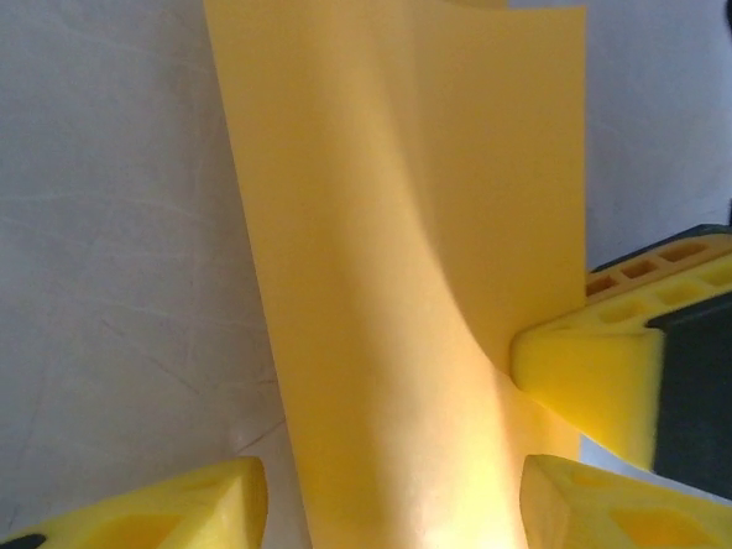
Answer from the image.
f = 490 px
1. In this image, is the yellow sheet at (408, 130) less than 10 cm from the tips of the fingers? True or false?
true
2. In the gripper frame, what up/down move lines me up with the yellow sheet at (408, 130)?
up: 6.0 cm
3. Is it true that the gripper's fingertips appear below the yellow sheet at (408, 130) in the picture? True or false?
true
